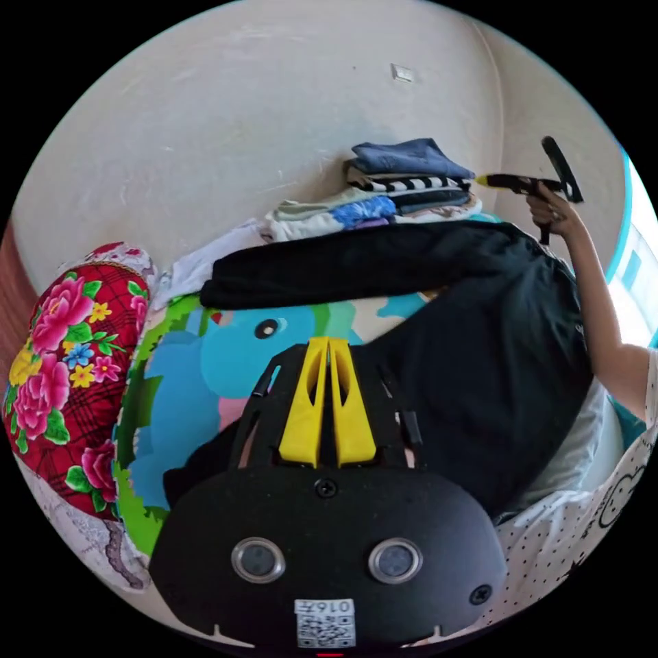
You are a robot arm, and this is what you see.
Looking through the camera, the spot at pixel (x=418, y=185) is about four hundred twelve millimetres away.
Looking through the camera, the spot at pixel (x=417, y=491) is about forty-two millimetres away.
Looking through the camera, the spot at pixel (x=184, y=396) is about two hundred forty-one millimetres away.
